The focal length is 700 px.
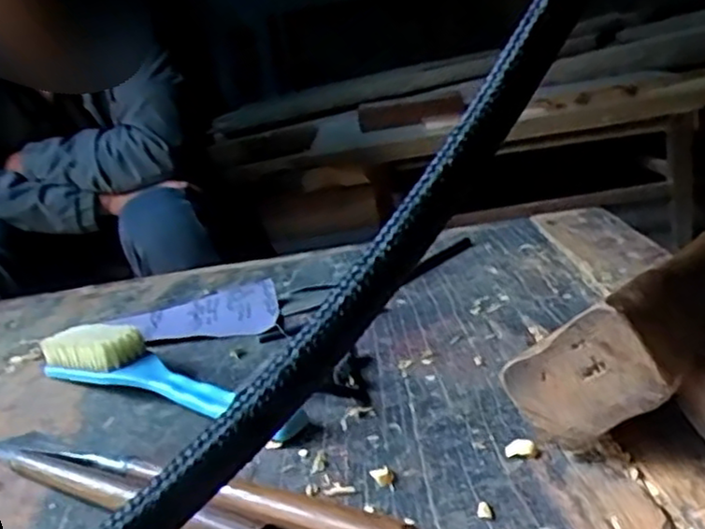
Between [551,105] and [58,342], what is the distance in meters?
1.622

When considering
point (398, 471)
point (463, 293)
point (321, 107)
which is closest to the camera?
point (398, 471)

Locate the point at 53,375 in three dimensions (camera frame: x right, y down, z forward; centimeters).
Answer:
(-20.1, 7.5, 47.2)

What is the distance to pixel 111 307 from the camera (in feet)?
2.017

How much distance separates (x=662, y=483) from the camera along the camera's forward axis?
0.923 ft

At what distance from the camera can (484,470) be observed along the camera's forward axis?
1.016 feet

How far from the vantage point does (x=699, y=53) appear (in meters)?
2.402

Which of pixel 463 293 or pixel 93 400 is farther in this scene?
pixel 463 293

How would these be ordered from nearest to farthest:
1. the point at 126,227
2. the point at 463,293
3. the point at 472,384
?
the point at 472,384
the point at 463,293
the point at 126,227

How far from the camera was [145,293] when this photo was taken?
2.083 feet

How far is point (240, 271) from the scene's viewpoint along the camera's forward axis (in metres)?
0.645

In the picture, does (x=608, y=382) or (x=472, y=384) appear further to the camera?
(x=472, y=384)

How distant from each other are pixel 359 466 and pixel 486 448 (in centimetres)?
6.0

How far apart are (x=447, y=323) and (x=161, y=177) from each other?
2.222 feet

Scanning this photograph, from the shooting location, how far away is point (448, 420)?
0.354 meters

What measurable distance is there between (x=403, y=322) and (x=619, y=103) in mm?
1512

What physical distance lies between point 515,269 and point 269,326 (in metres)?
0.195

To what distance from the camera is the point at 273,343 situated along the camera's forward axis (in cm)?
47.9

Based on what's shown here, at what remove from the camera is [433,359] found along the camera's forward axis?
42.6cm

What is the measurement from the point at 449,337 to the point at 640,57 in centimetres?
232.1

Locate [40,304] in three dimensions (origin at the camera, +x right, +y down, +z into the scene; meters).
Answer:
(-0.290, 0.037, 0.650)

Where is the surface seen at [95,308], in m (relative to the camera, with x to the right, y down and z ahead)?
(-0.226, 0.039, 0.616)

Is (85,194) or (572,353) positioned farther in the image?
(85,194)
